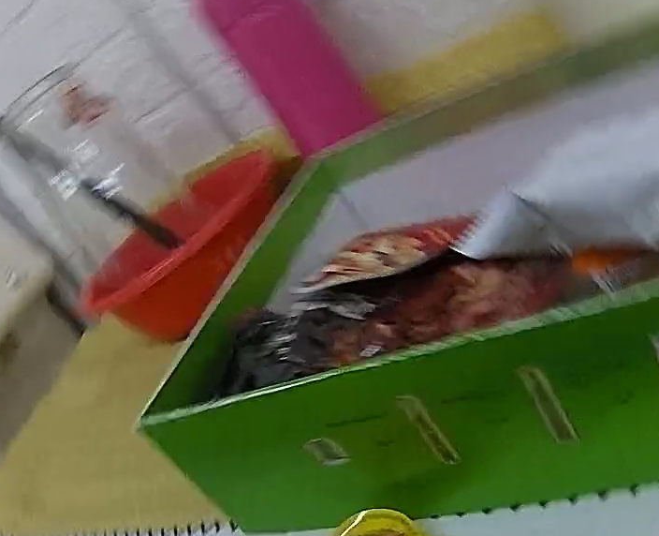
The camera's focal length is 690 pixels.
Prompt: So how far away from us is the point at x=349, y=260 in this picture, in centimeters? Number only.
Response: 27.1

Prompt: please estimate depth for the point at x=474, y=440
Measure in centimeters. Number only.
Response: 18.7

Prompt: How much farther off is the point at x=329, y=522 than the point at x=654, y=234, in centimeters? Number only.
Response: 6.1

Prompt: Tell me how far it is between the point at x=329, y=522 and the point at x=654, y=234. Measure in centimeters. Number only.
Response: 14.8

Prompt: is the point at x=486, y=30 behind the point at x=261, y=342 depth-wise
Response: Yes.

Prompt: For this image, determine the depth of the point at x=576, y=222. Measure in centimeters. Number only.
Response: 19.9

